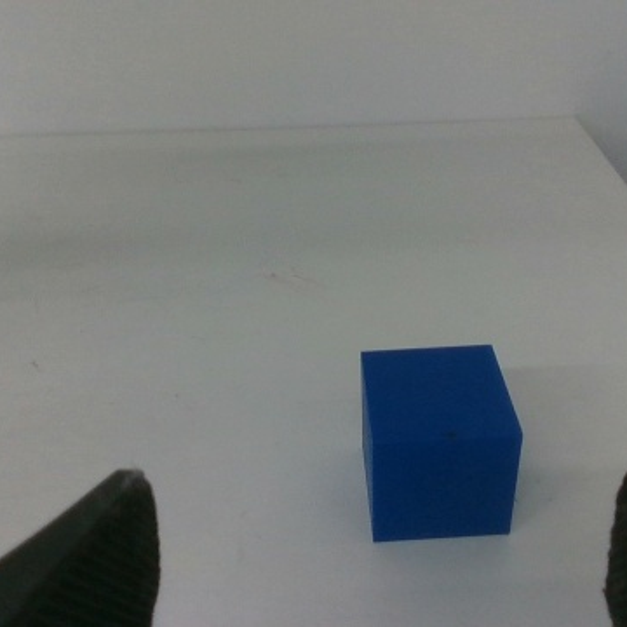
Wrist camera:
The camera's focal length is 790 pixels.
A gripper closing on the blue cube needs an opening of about 52mm.
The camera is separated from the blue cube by 261mm.
